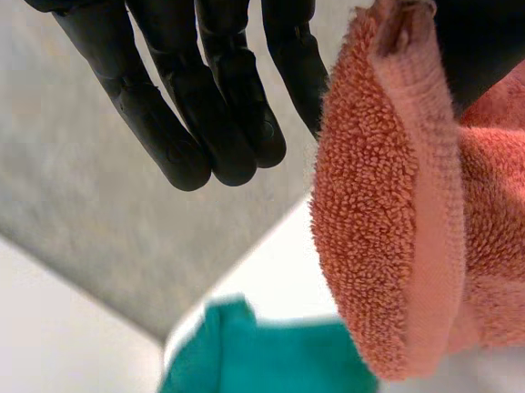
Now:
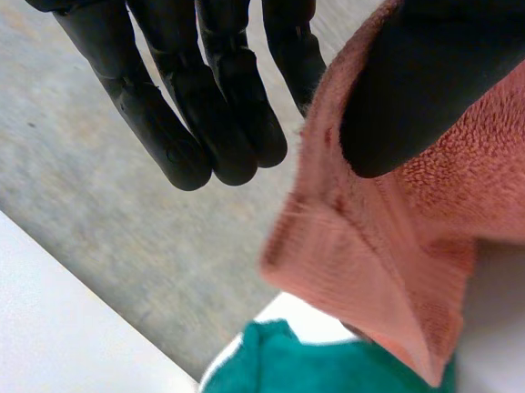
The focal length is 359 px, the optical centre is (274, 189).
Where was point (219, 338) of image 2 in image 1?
[180, 305]
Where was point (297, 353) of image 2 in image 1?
[253, 334]
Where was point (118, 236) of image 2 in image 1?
[78, 220]
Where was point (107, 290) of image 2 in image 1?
[71, 271]
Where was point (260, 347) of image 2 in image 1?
[221, 327]
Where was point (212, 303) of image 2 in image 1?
[174, 277]
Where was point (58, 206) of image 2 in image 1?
[12, 195]
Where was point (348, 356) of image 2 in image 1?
[295, 338]
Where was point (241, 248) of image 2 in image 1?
[200, 227]
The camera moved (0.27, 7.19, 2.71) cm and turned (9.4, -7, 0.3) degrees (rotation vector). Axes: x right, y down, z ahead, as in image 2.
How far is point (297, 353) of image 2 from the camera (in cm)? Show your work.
Match in image 1: (253, 334)
Lens distortion: small
Without the rotation = (253, 334) rotated by (-9.4, 7, -0.3) degrees = (298, 408)
Parallax in y = 408 - 353 = 55 px
Pixels from centre = 408 - 189 = 219 px
Depth = (focal length · move down - pixels from centre · move ahead) / parallax = (359 · 7.19 - 219 · 2.71) / 55 = (2581.21 - 593.49) / 55 = 1987.72 / 55 = 36.1 cm
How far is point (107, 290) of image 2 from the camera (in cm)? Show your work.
Match in image 1: (71, 271)
Lens distortion: small
Without the rotation = (71, 271) rotated by (-9.4, 7, -0.3) degrees = (117, 330)
Parallax in y = 330 - 290 = 40 px
Pixels from centre = 330 - 189 = 141 px
Depth = (focal length · move down - pixels from centre · move ahead) / parallax = (359 · 7.19 - 141 · 2.71) / 40 = (2581.21 - 382.11) / 40 = 2199.1 / 40 = 55.0 cm
